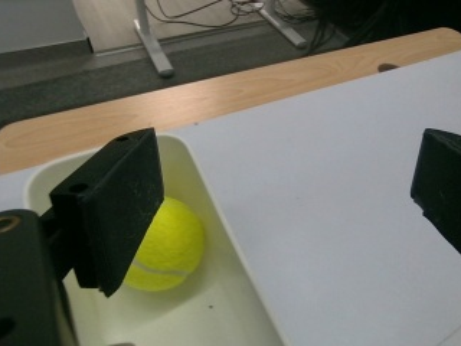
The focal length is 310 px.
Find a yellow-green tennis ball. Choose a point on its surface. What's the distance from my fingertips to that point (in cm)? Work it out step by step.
Where the fingertips would meet: at (281, 159), depth ≈ 10.8 cm
Yellow-green tennis ball: at (172, 248), depth ≈ 20.0 cm
Forward = object depth - fingertip depth = 20.0 - 10.8 = 9.2 cm
Right of the fingertips ≈ -6.6 cm
Down from the fingertips ≈ 5.3 cm
Distance = sqrt(forward^2 + right^2 + down^2) = sqrt(9.2^2 + (-6.6)^2 + 5.3^2) = 12.5 cm
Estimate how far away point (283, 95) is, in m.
0.441
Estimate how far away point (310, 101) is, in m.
0.404
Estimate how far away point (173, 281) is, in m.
0.214
